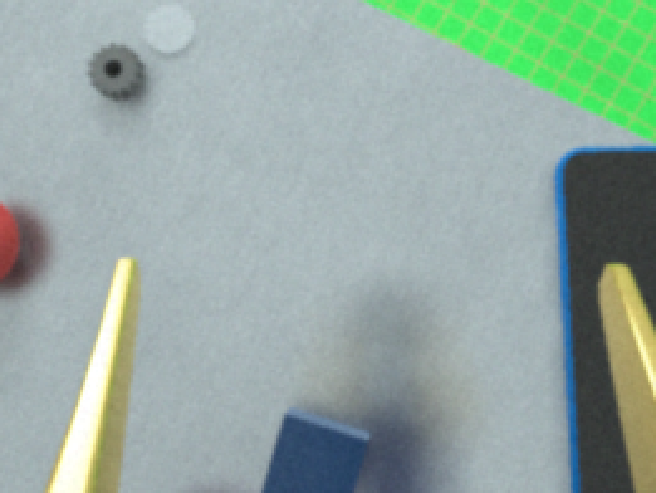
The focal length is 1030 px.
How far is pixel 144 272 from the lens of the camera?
422 mm

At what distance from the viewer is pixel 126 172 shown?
42.5 centimetres

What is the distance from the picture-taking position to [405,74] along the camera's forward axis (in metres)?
0.421

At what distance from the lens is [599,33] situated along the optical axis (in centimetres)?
41.9

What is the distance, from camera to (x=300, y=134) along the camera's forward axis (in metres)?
0.422

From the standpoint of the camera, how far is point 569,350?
0.403 m

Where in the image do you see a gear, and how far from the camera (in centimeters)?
(106,69), 41.9 centimeters

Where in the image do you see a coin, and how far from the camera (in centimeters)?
(169, 28), 42.6 centimeters
